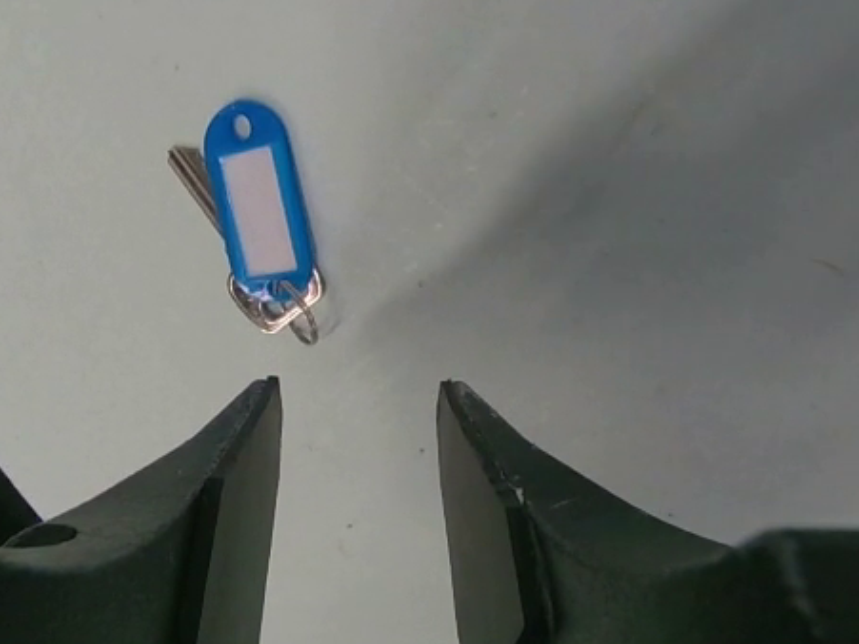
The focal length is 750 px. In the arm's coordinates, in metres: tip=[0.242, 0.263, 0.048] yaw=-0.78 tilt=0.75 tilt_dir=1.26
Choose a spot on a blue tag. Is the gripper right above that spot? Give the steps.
Blue tag: at (248, 151)
Spot straight below the gripper: (415, 347)
Gap right in the image ≈ -0.040 m
Gap up in the image ≈ 0.046 m
Image right, in the arm's axes = (cos(yaw), sin(yaw)) = (cos(-0.78), sin(-0.78)) = (0.711, -0.703)
Image up, in the arm's axes = (-sin(yaw), cos(yaw)) = (0.703, 0.711)
Move = gap right × image right + gap up × image up = -0.040 × (0.711, -0.703) + 0.046 × (0.703, 0.711) = (0.004, 0.061) m
New position = tip + move = (0.242, 0.263) + (0.004, 0.061) = (0.246, 0.324) m
Length of the move = √(0.004² + 0.061²) = 0.061 m
Lined up (within 0.02 m)? 0.061 ≥ 0.02, so no
